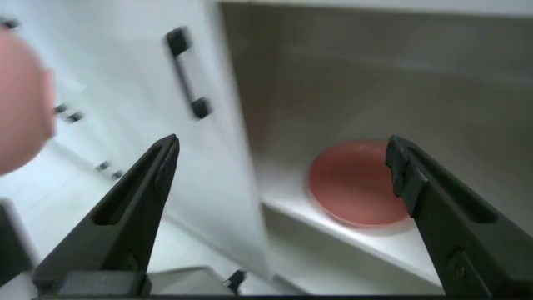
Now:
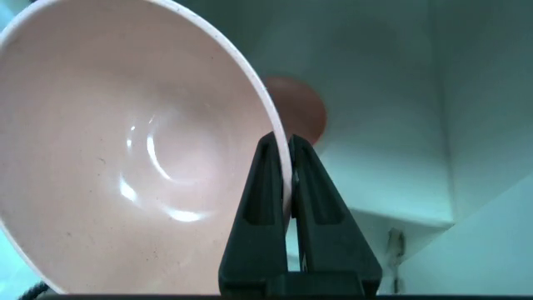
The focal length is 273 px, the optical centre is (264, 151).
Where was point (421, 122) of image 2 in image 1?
out of view
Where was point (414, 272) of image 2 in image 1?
out of view
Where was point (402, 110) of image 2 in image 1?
[517, 198]
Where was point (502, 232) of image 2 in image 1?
out of view
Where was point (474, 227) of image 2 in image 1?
out of view
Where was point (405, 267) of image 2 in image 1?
out of view
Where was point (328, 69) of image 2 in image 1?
[434, 141]
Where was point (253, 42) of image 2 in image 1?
[361, 102]
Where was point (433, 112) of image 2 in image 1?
out of view
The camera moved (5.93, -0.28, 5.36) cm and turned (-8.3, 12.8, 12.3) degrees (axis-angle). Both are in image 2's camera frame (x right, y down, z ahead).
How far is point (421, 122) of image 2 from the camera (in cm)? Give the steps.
Same point in image 1: out of view, so can't triangulate
Estimated depth ≈ 36.2 cm
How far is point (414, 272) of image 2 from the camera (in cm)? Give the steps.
Same point in image 1: out of view, so can't triangulate
Estimated depth ≈ 37.5 cm
